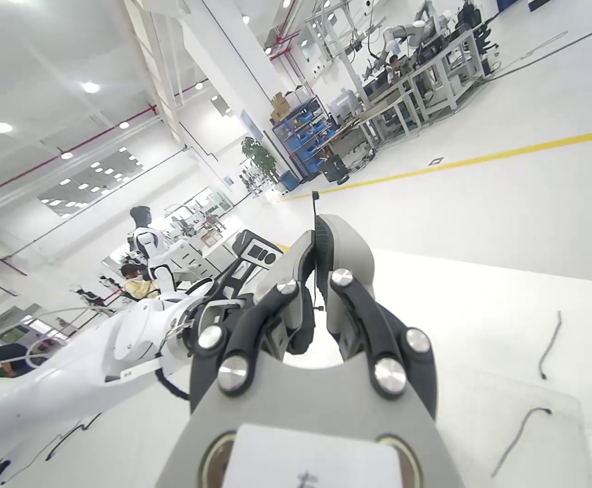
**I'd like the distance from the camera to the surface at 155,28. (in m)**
Close to 3.560m.

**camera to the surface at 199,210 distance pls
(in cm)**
Maybe 585.7cm.

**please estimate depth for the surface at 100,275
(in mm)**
The depth is 5183mm.

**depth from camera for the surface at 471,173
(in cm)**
Around 178.0cm.

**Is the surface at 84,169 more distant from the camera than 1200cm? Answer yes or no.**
No

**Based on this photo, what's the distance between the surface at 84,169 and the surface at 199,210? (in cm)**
About 283.4cm.

